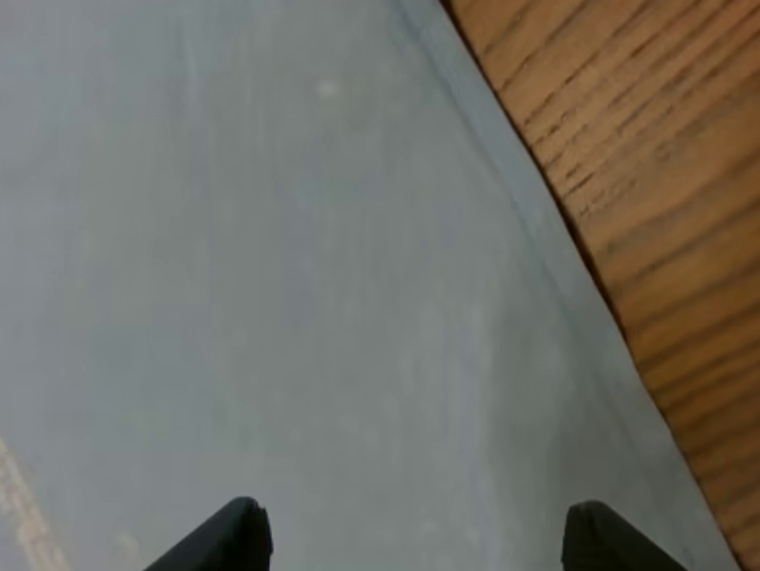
Centering the tool tip on the grey garment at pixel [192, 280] calls for a sideways translation of 2.9 inches left.
The grey garment lies ahead of the gripper tips, along the gripper axis, by 4.7 inches.
